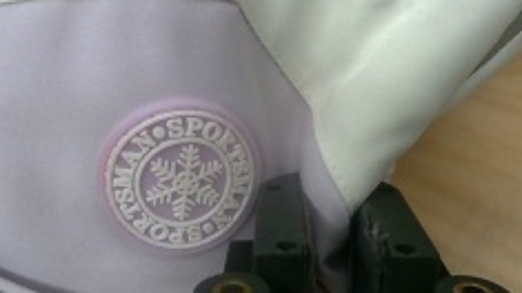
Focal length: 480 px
**Question:** Depth estimate for the round lilac snowflake badge @ (183, 183), please. In cm, please. Return JSON.
**Answer:** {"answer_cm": 9.4}

**Question:** How much jaw opening does the round lilac snowflake badge @ (183, 183) require? In cm, please. Return JSON.
**Answer:** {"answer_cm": 2.9}

